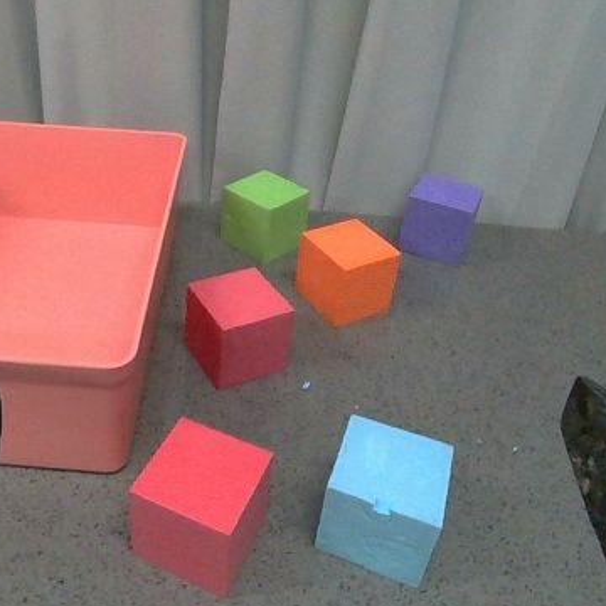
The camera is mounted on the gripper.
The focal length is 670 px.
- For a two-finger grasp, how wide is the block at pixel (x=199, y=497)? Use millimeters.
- 74 millimeters wide.
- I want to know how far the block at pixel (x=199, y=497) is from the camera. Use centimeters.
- Around 34.7 centimeters.
